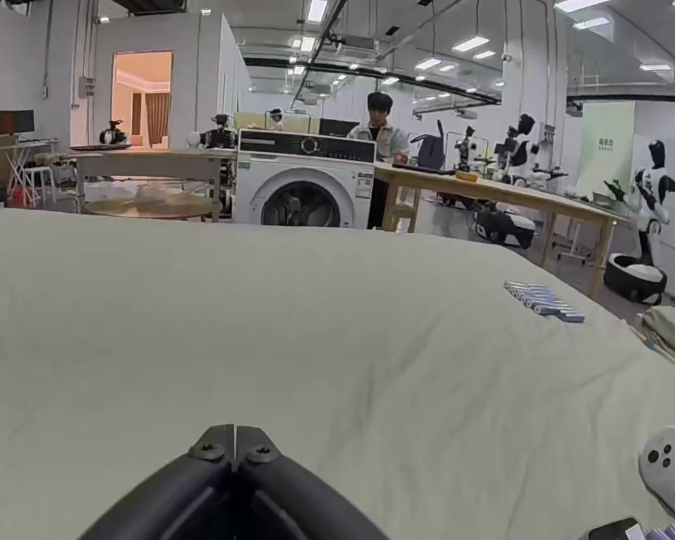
In this image, the depth of the point at x=436, y=173 is roughly 1.81 m.
The distance from the camera to the point at x=80, y=83 is 4.60 m.
The distance separating the point at x=308, y=79 and the point at x=80, y=83 is roughly 5.05 m.
The picture puts the point at x=4, y=132 at a depth of 3.39 m.
Straight-line distance, the point at x=4, y=132 to the point at x=87, y=249: 5.29 m.
